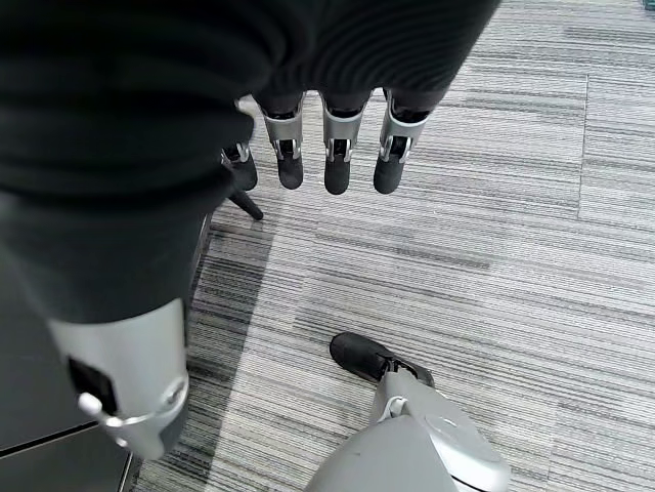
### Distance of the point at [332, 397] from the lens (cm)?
55.9

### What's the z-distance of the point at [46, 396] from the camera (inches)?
10.4

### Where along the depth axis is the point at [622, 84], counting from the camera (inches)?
22.5

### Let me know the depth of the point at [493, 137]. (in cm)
60.1

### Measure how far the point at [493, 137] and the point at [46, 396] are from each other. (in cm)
73.2

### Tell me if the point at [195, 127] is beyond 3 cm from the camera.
Yes.

